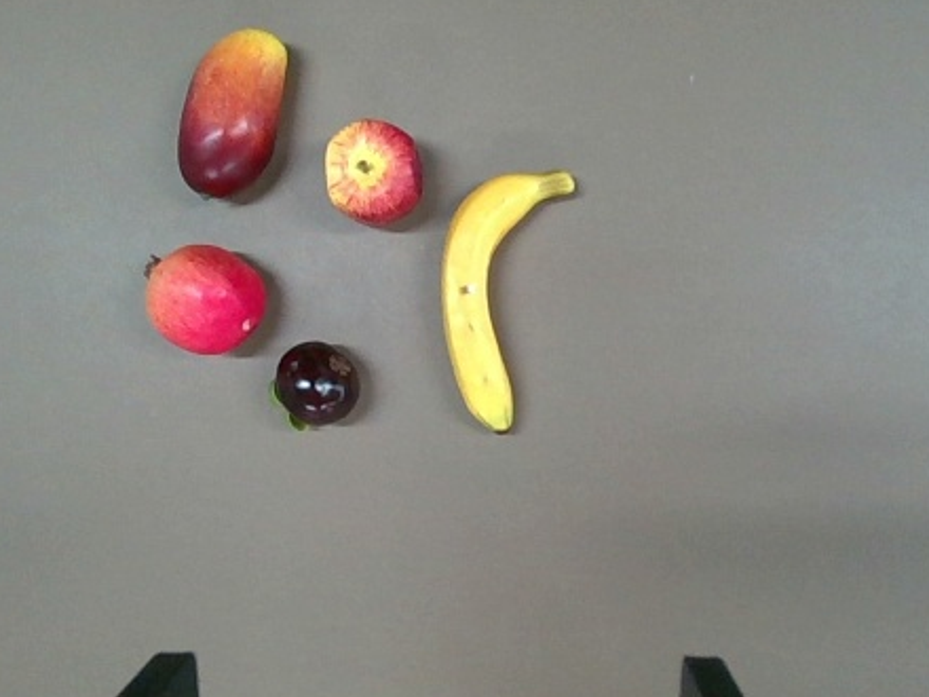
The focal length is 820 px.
Do you see a banana anywhere? -> yep
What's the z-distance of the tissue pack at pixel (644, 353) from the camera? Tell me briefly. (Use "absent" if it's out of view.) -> absent
How far is the fruits at pixel (317, 383) from me, looking through this camera? Answer in a sentence. (Use "absent" if it's out of view.) -> The range from the camera to the fruits at pixel (317, 383) is 22.6 inches.
Could a parallel gripper set to 2 inches close around the apple at pixel (374, 172)? (Use "absent" if it's out of view.) -> nope
